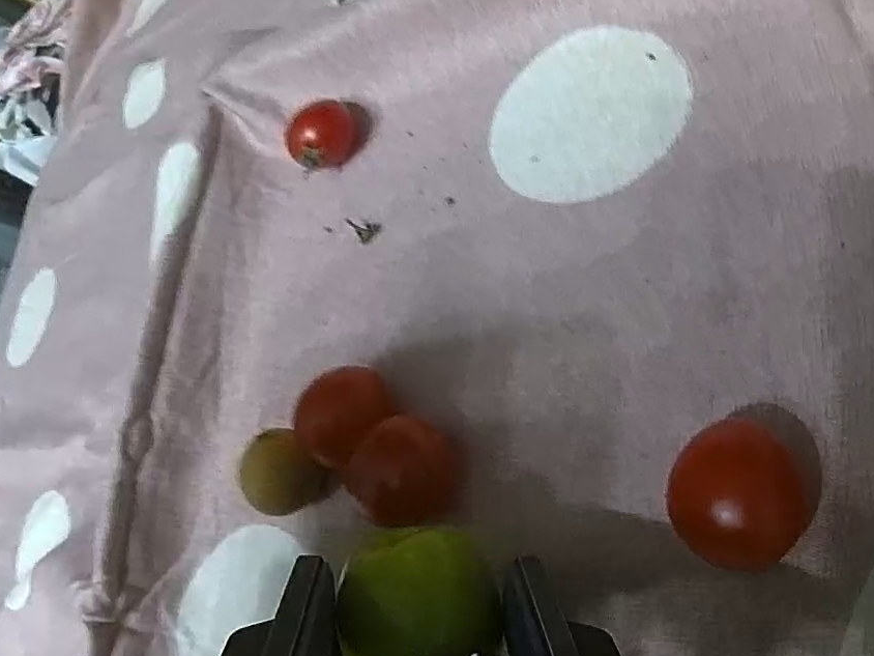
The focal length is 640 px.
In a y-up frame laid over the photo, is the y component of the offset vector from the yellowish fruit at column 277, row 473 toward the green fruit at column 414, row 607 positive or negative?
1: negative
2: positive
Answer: 1
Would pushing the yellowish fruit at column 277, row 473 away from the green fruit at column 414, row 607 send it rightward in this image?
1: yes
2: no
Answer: 2
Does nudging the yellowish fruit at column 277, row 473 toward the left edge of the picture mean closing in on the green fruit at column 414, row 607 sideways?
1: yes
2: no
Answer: 2
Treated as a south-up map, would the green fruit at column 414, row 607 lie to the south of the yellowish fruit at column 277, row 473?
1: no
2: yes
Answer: 1
